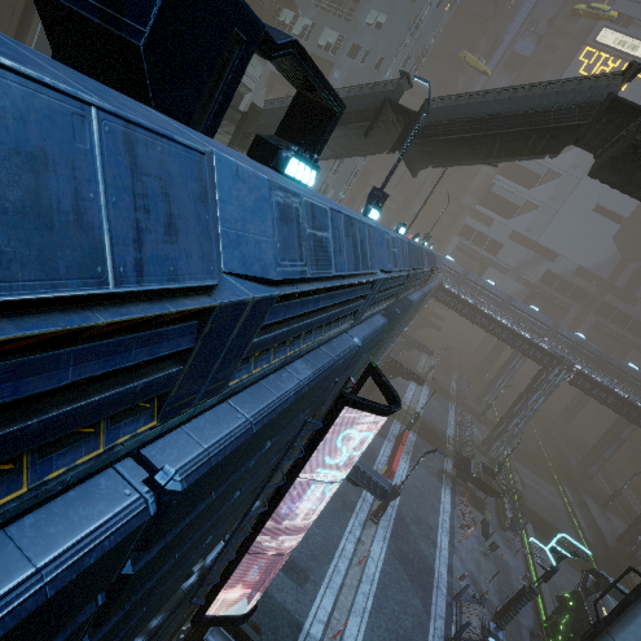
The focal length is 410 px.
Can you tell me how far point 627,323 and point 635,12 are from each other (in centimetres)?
5078

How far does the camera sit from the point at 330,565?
19642 millimetres

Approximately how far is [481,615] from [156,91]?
2692 centimetres

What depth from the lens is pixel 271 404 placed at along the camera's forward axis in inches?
186

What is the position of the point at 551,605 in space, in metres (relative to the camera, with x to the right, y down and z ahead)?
(13.97, 17.27, 27.15)

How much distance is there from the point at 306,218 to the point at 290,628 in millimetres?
16993

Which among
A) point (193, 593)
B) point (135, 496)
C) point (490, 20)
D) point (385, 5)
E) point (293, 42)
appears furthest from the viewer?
point (490, 20)

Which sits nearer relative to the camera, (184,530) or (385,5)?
(184,530)

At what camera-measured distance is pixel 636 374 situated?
4921cm

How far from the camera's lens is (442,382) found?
56.4 metres

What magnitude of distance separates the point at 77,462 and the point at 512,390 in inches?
3468

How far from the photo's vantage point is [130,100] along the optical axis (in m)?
3.09

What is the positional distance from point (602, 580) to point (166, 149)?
29.0 meters

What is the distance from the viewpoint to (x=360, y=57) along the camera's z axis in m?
36.0

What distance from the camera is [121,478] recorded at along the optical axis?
287 cm

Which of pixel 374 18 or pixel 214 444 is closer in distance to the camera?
pixel 214 444

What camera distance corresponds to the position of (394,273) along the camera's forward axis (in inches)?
417

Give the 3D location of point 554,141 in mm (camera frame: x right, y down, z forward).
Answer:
(9194, -7080, 16321)

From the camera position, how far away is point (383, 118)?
53.1 ft

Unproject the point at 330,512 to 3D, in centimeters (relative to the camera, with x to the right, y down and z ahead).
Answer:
(48, 1005, 2267)

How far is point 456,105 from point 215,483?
52.8ft

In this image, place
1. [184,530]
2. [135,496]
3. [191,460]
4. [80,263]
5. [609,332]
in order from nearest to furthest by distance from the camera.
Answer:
[80,263], [135,496], [191,460], [184,530], [609,332]

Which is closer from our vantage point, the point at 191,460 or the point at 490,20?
the point at 191,460
